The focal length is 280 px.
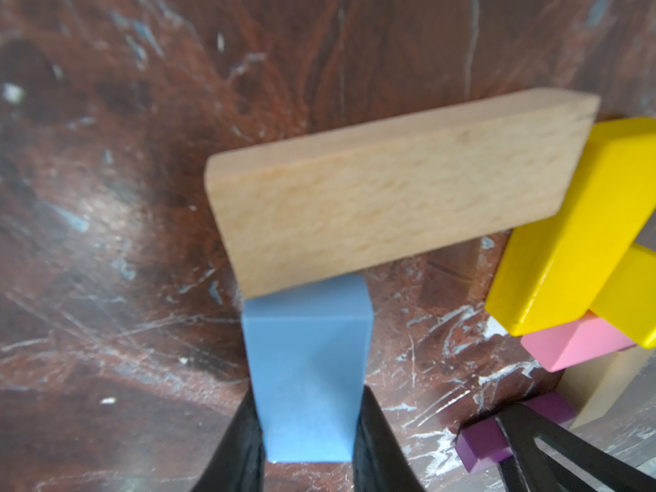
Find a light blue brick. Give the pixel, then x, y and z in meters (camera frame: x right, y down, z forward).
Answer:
(307, 374), at (-0.005, 0.031, 0.070)

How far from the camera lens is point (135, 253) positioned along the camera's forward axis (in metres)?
0.06

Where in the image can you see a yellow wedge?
(654, 293)

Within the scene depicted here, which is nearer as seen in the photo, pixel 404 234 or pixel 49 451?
pixel 404 234

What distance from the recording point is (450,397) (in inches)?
5.52

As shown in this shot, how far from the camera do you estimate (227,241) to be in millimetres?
48

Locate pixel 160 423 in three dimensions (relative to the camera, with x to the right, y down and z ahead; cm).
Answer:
(-5.7, 5.6, 9.0)

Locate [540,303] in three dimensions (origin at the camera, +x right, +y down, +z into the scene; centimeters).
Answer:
(6.5, 1.6, 8.9)

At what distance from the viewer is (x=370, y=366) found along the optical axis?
0.11 m

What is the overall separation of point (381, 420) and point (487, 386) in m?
0.10

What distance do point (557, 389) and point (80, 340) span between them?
0.23 meters

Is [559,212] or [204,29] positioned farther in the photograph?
[559,212]

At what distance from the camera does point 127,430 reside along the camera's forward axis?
0.09 m

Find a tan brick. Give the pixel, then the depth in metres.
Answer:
[390, 192], 0.053 metres

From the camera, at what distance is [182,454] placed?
10.3cm

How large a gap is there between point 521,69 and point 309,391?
8.7 cm

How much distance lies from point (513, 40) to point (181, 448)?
0.15 meters

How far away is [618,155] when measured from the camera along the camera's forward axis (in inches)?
2.57

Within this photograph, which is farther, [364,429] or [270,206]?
[364,429]

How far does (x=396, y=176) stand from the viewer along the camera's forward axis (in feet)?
0.17
